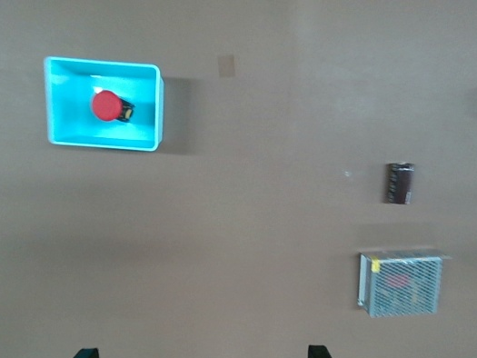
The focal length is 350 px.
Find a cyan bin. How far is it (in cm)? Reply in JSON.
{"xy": [103, 140], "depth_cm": 51.0}
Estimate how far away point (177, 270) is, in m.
0.594
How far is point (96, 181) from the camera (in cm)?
55.5
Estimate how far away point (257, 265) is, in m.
0.592
